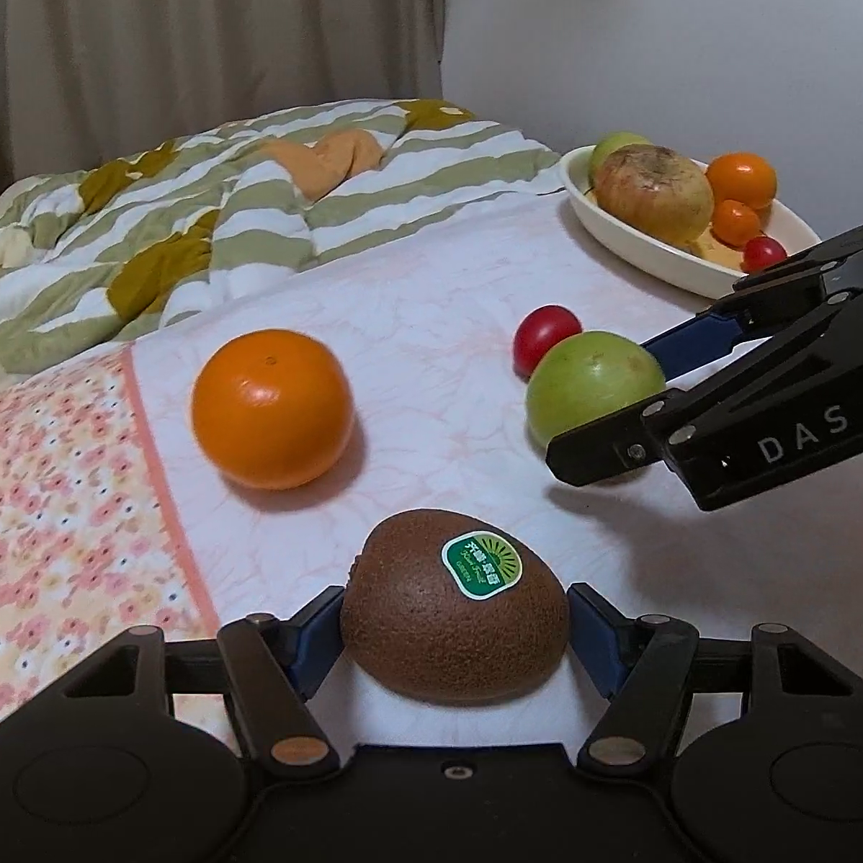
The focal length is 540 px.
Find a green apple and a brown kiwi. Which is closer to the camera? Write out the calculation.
Green apple: pixel (593, 374), depth ≈ 17.6 cm
Brown kiwi: pixel (436, 644), depth ≈ 12.4 cm
Compare the depths: 12.4 < 17.6
Answer: brown kiwi
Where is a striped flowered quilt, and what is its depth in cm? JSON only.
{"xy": [81, 260], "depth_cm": 59.7}
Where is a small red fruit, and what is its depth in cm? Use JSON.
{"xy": [549, 325], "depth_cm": 21.8}
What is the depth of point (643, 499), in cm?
19.9
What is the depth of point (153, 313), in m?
0.529
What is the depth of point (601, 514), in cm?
19.4
